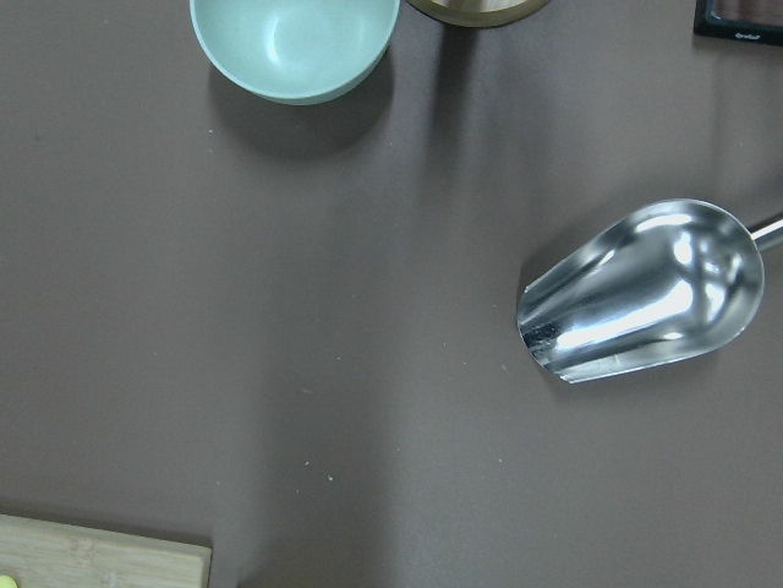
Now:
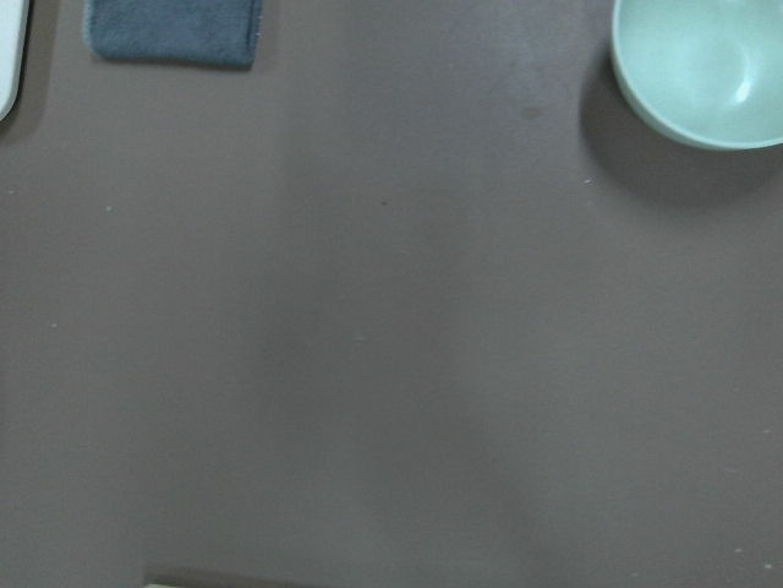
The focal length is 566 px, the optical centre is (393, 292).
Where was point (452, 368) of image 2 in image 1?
[80, 290]
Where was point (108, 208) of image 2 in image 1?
out of view
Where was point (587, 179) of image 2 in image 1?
[210, 130]
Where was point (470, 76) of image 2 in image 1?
[120, 34]
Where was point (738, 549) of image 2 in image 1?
[309, 461]
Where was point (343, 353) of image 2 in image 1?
out of view
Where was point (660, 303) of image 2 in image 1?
[261, 241]
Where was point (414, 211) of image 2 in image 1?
[61, 148]
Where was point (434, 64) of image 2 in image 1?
[92, 21]
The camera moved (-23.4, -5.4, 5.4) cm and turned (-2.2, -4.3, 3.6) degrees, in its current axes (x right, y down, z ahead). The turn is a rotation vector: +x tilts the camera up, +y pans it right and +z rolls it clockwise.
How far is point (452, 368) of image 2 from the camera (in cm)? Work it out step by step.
Same point in image 1: (80, 290)
Lens distortion: small
With the camera's turn undone = (80, 290) rotated by (2.2, 4.3, -3.6) degrees = (133, 286)
Disparity in x = 133 - 452 = -319 px
Pixels from centre = 133 - 393 = -260 px
Depth = (focal length * move right - pixels from centre * move ahead) / disparity = (566 * (-23.4) - (-260) * 5.4) / (-319) = (-13244.4 - (-1404)) / (-319) = -11840.4 / (-319) = 37.1 cm
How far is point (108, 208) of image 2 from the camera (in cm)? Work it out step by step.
Same point in image 1: out of view, so can't triangulate
Depth by eye: about 40.8 cm
